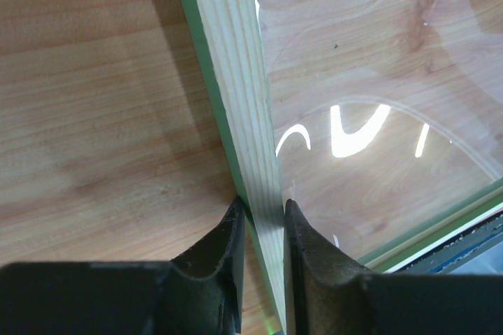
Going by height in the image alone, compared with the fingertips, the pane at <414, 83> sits higher.
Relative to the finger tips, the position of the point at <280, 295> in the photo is lower.
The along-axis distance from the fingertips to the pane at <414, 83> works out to 5.4 centimeters.
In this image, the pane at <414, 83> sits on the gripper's right.
